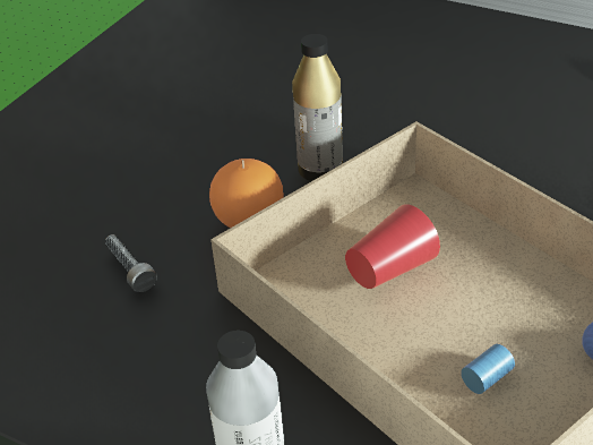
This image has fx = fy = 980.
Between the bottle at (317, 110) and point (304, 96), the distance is 2 centimetres.
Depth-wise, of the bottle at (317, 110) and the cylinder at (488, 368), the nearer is the cylinder.
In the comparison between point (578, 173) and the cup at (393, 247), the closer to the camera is the cup at (393, 247).
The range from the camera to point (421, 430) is 84 centimetres.
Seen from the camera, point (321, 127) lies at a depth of 114 centimetres.
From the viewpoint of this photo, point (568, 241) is 103 centimetres away.
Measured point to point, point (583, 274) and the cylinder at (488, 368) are 19 centimetres apart.
